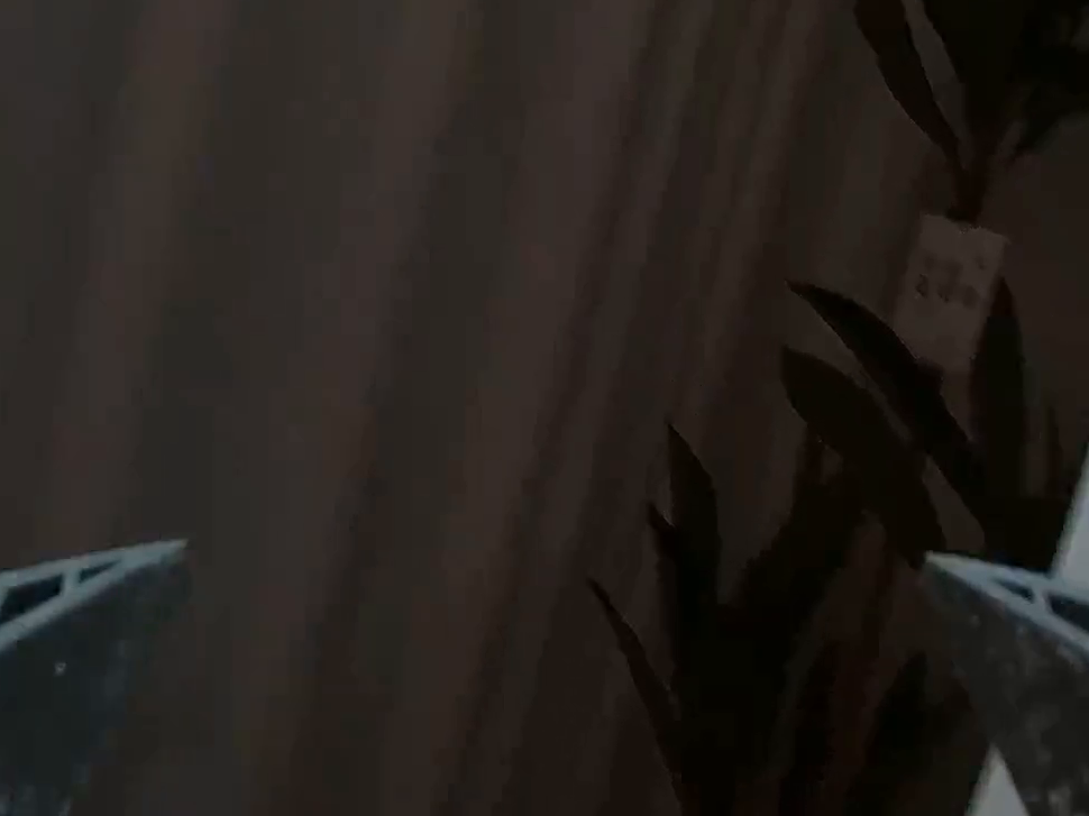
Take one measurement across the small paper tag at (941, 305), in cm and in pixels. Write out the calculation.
Physical size ~ 12.7 cm
Opposite edges: (924, 362), (966, 225)
Apparent size = sqrt((966 - 924)**2 + (362 - 225)**2) = 143 px
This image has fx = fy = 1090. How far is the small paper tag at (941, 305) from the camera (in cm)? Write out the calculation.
Depth = focal length * physical size / apparent size = 1090 * 12.7 / 143 = 96.8 cm
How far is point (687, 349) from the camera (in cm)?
118.8
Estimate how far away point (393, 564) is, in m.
1.086
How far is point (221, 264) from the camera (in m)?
0.973
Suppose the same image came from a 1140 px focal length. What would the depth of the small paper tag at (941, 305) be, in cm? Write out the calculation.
Depth = focal length * physical size / apparent size = 1140 * 12.7 / 143 = 101.2 cm
